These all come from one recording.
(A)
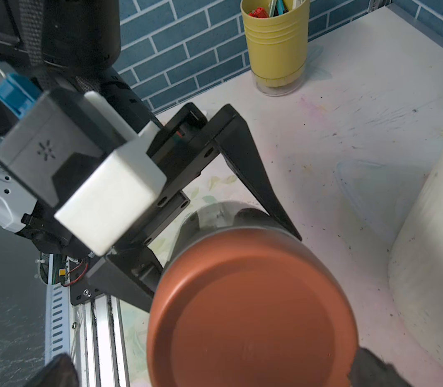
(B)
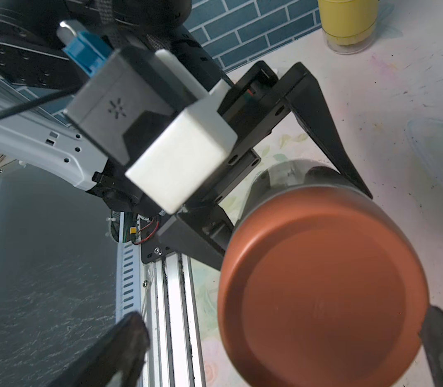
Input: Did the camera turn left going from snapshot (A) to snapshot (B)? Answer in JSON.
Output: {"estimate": "yes"}
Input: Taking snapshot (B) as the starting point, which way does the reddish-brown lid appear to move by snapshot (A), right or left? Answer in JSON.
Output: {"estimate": "left"}
